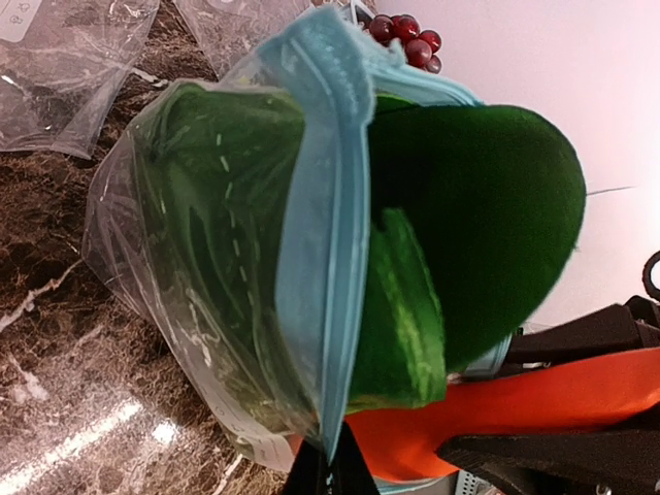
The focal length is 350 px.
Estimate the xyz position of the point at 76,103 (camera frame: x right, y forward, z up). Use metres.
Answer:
(-0.132, 0.149, 0.079)

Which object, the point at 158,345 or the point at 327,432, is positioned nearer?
the point at 327,432

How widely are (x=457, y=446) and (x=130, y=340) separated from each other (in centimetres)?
16.4

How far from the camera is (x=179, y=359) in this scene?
0.172 meters

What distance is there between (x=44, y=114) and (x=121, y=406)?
0.521ft

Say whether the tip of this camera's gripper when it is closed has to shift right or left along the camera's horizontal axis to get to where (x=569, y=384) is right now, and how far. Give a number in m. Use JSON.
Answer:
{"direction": "right", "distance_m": 0.077}

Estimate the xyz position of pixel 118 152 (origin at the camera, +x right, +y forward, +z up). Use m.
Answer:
(-0.110, 0.165, 0.052)

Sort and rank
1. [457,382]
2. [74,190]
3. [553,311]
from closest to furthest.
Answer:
[457,382] < [74,190] < [553,311]

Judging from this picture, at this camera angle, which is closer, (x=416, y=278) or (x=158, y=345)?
(x=416, y=278)

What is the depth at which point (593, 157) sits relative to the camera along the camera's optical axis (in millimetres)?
494

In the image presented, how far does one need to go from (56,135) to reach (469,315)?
196 millimetres

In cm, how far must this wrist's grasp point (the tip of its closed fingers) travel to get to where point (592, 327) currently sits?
10.6

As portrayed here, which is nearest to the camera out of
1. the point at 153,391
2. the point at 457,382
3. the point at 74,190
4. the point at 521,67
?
the point at 457,382

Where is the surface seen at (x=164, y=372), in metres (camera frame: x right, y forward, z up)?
(-0.091, 0.183, -0.071)

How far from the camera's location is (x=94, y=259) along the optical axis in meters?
0.156

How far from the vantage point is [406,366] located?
0.074 meters

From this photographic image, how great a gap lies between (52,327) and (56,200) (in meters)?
0.062

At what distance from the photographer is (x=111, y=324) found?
0.528 ft

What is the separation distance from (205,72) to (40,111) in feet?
0.411

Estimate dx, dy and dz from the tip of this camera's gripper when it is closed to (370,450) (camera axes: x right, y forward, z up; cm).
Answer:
(1.6, 2.7, -2.3)

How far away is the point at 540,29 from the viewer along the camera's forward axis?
47.1cm

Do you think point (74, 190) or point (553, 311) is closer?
point (74, 190)

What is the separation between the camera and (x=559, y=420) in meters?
0.084

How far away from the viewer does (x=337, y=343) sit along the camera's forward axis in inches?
2.83

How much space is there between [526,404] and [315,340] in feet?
0.250

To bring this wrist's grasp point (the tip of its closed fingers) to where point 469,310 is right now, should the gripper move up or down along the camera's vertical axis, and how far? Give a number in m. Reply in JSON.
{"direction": "up", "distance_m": 0.040}

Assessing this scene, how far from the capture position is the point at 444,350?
0.078 metres
